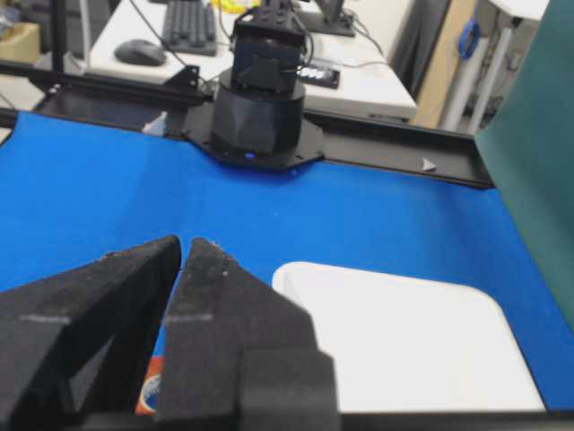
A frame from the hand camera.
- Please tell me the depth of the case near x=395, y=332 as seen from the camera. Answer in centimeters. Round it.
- From the lens, the case near x=395, y=332 is about 53 cm away.
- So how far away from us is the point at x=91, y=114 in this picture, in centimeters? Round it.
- The point at x=91, y=114 sits 85 cm from the camera.
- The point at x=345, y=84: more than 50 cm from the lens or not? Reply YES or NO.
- YES
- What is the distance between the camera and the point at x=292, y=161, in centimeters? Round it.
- The point at x=292, y=161 sits 78 cm from the camera.
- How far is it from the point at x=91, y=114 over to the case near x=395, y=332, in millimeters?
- In the real scene, the point at x=91, y=114 and the case near x=395, y=332 are separated by 560 mm, point to point.
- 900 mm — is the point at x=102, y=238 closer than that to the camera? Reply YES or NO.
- YES
